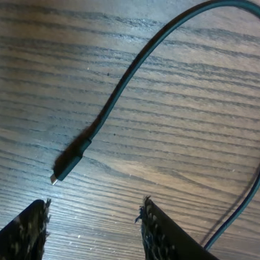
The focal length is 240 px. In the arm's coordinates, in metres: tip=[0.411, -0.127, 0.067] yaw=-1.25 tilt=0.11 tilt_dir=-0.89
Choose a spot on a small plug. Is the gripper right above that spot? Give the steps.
Small plug: at (62, 171)
Where the gripper would land: (85, 137)
Error right in the picture ~ -0.017 m
Error up in the picture ~ -0.027 m
Picture right, in the arm's axes = (cos(yaw), sin(yaw)) = (cos(-1.25), sin(-1.25)) = (0.315, -0.949)
Picture up, in the arm's axes = (-sin(yaw), cos(yaw)) = (0.949, 0.315)
Move = error right * picture right + error up * picture up = -0.017 * (0.315, -0.949) + (-0.027) * (0.949, 0.315) = (-0.031, 0.008) m
New position = tip + move = (0.411, -0.127) + (-0.031, 0.008) = (0.380, -0.119) m
Distance to move = sqrt((-0.031)**2 + 0.008**2) = 0.032 m
Lined up (within 0.02 m)? 0.032 >= 0.02, so no
